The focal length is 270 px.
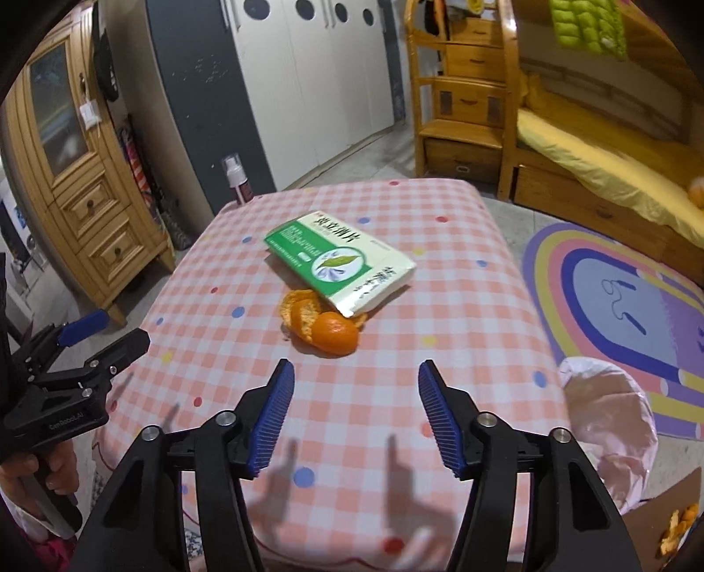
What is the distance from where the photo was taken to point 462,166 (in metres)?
1.220

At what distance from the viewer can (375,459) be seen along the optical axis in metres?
0.152

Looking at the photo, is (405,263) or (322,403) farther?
(405,263)

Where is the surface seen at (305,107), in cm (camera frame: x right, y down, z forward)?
(-28.1, -108.1, 122.7)

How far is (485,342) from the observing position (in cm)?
19.8

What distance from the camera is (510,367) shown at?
0.180m

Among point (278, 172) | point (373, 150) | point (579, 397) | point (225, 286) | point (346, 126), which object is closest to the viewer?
point (225, 286)

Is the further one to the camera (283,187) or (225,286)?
(283,187)

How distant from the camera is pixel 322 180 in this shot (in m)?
1.506

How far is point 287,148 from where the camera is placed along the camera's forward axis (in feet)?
4.131

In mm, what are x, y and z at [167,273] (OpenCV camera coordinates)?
(-948, -134, 1125)

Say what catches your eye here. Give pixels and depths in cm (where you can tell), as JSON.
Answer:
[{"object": "pink plastic bag", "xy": [612, 423]}, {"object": "checked tablecloth", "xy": [462, 307], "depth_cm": 22.4}, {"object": "spray bottle", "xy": [238, 180], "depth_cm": 40.7}]

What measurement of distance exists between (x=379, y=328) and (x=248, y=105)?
1256 mm

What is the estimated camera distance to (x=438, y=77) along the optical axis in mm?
1084

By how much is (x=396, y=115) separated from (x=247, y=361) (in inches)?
102.27

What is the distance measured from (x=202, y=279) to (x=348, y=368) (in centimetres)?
23.3

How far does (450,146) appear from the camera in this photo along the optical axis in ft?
3.785

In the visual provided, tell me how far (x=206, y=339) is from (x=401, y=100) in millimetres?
2714
